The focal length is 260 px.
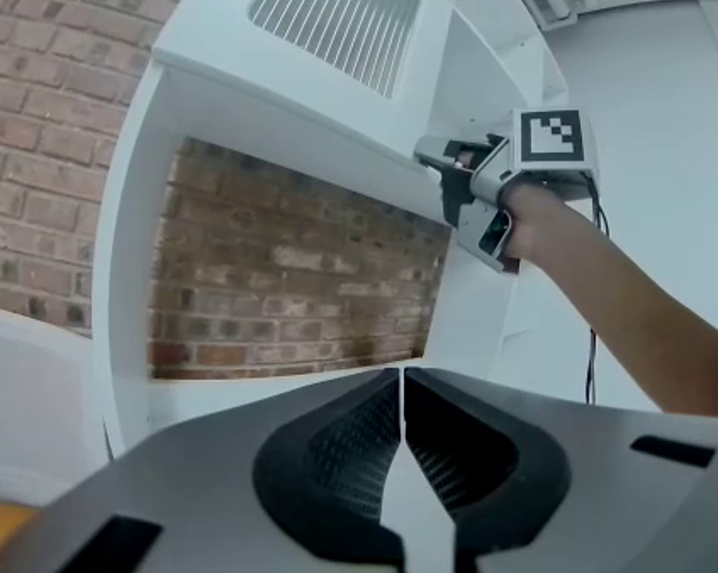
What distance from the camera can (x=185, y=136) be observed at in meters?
0.383

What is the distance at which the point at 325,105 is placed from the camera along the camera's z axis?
0.209 meters

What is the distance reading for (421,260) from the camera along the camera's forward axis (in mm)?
806

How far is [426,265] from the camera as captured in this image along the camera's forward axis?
82.7 centimetres

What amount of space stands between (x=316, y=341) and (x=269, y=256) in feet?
0.828

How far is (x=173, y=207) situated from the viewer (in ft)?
1.362

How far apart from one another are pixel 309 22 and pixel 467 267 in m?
0.648

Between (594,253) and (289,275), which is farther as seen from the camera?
(289,275)

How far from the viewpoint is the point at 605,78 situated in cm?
63.6

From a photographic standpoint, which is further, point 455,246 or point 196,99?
point 455,246

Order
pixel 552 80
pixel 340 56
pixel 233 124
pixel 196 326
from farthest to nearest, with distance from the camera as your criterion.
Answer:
1. pixel 552 80
2. pixel 196 326
3. pixel 233 124
4. pixel 340 56

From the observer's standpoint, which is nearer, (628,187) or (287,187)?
(287,187)

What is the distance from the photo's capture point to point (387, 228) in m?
0.693

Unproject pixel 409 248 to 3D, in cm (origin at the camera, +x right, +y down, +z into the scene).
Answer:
(15.5, -11.6, 76.2)

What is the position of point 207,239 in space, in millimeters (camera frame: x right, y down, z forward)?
(-295, -82, 466)

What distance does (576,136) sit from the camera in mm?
134

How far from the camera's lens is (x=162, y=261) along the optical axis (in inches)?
16.97

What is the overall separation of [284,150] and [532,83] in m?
0.695

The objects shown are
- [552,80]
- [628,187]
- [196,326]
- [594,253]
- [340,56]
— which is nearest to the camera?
[594,253]

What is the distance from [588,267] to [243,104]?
1.166ft

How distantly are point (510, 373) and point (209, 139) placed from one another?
105.6cm

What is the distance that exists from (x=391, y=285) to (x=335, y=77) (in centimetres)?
60.7

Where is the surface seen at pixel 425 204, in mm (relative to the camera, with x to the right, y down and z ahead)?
(144, -181, 527)
